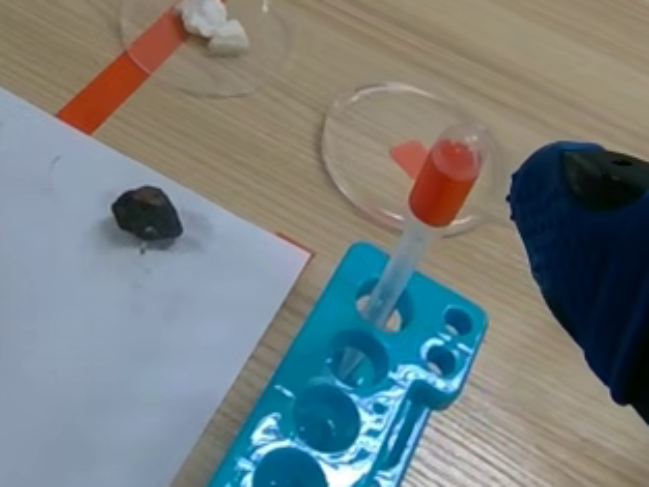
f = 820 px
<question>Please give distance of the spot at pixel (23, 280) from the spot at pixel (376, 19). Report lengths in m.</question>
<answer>Around 0.239 metres.</answer>
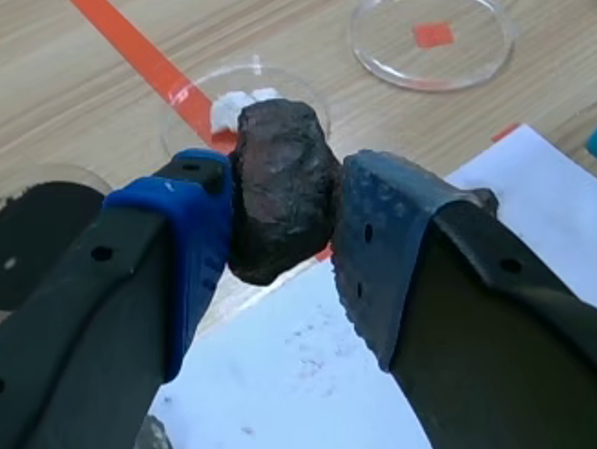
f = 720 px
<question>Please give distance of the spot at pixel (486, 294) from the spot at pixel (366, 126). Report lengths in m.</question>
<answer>Around 0.280 metres.</answer>
